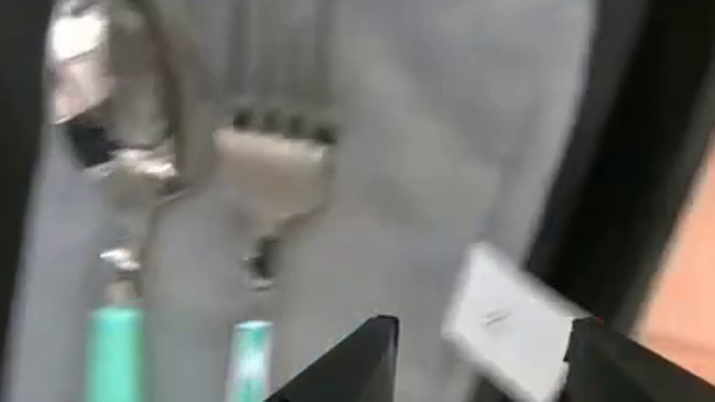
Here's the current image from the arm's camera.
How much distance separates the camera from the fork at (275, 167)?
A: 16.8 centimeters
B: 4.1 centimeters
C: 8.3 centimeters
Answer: A
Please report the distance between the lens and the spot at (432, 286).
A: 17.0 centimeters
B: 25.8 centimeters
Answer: A
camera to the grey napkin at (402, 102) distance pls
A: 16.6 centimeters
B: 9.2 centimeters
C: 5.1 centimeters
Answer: A
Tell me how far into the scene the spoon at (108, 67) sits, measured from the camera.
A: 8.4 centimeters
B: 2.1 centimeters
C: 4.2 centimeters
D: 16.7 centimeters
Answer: D
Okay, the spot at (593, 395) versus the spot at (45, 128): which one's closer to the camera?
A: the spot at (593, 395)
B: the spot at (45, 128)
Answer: A
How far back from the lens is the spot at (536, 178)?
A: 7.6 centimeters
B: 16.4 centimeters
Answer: B
